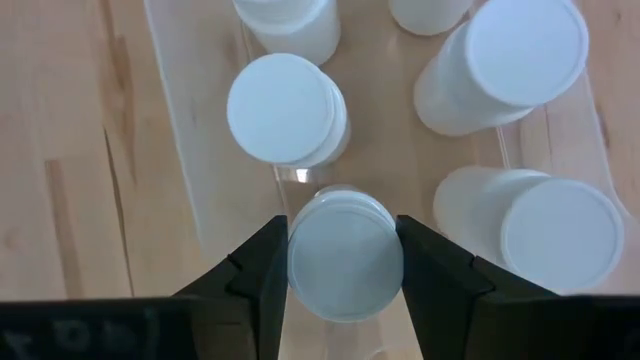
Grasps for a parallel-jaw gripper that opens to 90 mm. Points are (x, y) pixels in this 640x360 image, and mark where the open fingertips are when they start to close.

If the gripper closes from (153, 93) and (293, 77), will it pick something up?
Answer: No

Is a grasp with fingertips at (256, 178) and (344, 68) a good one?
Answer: Yes

